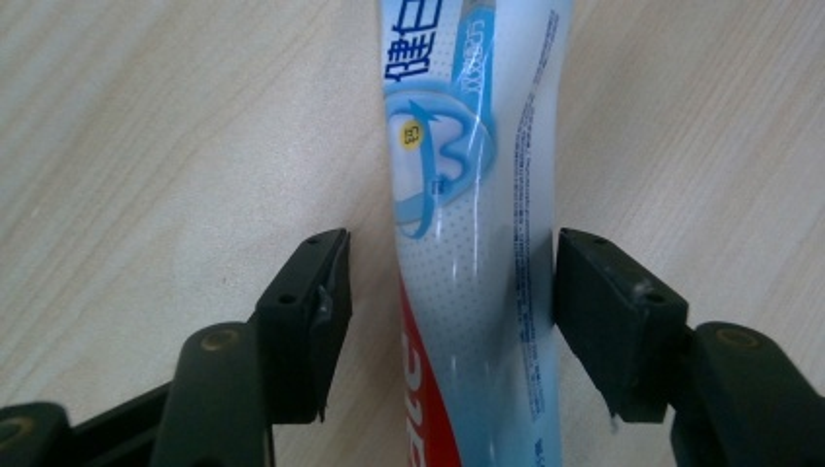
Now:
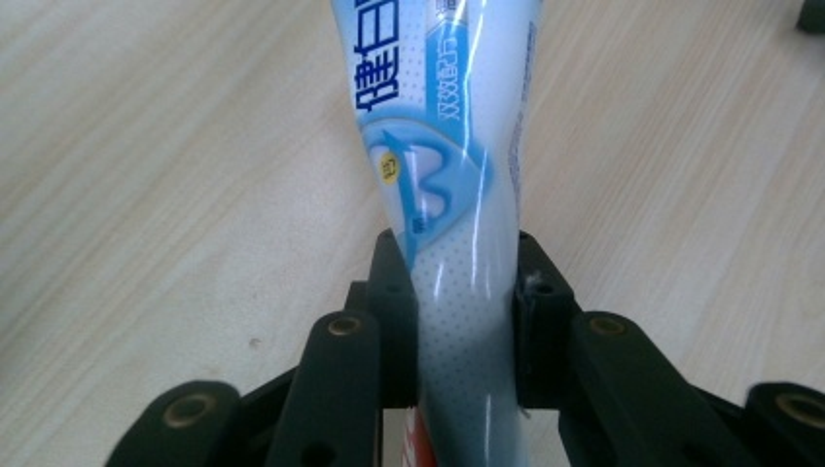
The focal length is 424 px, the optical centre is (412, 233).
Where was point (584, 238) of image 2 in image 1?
[636, 194]
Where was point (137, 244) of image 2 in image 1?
[67, 220]
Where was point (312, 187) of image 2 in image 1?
[287, 138]
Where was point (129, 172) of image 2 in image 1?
[42, 124]
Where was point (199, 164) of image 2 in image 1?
[135, 111]
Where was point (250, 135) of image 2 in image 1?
[199, 68]
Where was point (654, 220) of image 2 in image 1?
[726, 169]
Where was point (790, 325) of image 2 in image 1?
out of view
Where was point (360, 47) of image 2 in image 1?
moved
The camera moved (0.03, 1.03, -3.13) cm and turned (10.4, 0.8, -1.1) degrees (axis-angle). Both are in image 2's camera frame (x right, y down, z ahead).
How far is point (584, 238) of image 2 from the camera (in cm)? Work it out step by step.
Same point in image 1: (636, 194)
Lens distortion: small
Without the rotation = (636, 194) rotated by (-10.4, -0.8, 1.1) degrees = (629, 275)
Parallax in x = 629 − 584 = 45 px
Pixels from centre = 629 − 412 = 217 px
Depth = (focal length × move right − pixels from centre × move ahead) / parallax = (424 × 0.03 − 217 × (-3.13)) / 45 = (12.72 − (-679.21)) / 45 = 691.93 / 45 = 15.4 cm
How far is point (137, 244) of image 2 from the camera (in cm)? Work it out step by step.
Same point in image 1: (67, 220)
Lens distortion: small
Without the rotation = (67, 220) rotated by (-10.4, -0.8, 1.1) degrees = (53, 291)
Parallax in x = 53 − 137 = -84 px
Pixels from centre = 53 − 412 = -359 px
Depth = (focal length × move right − pixels from centre × move ahead) / parallax = (424 × 0.03 − (-359) × (-3.13)) / (-84) = (12.72 − 1123.67) / (-84) = -1110.95 / (-84) = 13.2 cm
